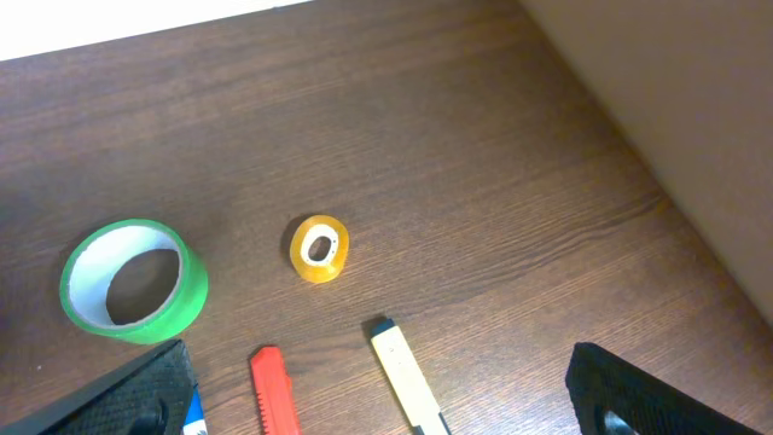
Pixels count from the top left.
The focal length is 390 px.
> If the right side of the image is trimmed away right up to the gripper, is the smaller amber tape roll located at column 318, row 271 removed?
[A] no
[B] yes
[A] no
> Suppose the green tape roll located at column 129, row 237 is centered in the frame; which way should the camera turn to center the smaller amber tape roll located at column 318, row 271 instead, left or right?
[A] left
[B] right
[B] right
